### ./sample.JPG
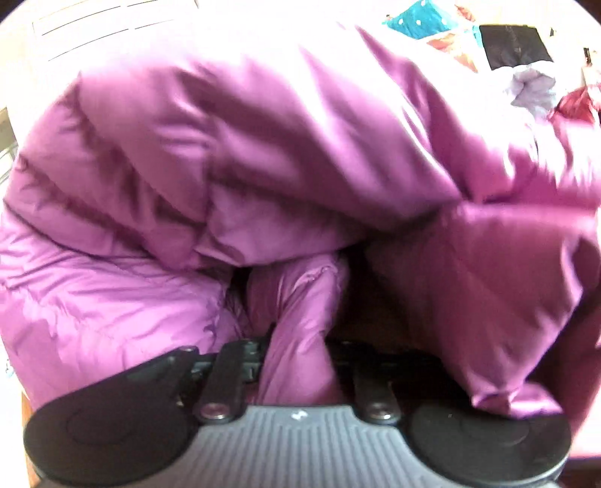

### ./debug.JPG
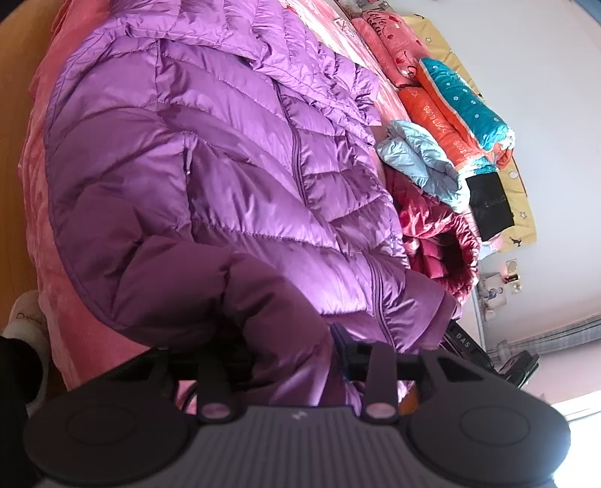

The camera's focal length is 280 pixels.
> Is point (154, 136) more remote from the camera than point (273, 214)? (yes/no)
no
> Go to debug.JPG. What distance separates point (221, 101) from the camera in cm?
19.2
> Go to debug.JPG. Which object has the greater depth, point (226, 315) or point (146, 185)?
point (146, 185)
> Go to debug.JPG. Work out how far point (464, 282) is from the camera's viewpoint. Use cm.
51.8
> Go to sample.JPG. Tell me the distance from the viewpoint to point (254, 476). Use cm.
4.1
